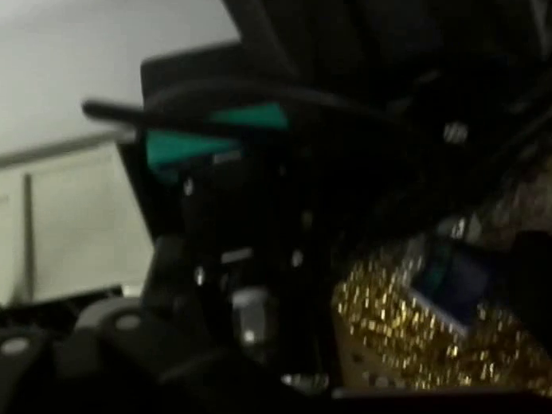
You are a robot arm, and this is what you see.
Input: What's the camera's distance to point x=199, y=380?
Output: Looks like 8.9 cm.
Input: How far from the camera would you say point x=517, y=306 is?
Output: Approximately 15.9 cm.
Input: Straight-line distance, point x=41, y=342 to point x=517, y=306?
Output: I'd say 12.2 cm.
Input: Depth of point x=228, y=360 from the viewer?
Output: I'd estimate 9.1 cm.
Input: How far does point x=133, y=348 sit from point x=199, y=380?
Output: Straight line: 2.0 cm.
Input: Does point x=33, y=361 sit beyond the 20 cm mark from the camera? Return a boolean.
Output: False
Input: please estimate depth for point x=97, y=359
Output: It's about 10.8 cm away.
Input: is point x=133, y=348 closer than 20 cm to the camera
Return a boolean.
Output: True
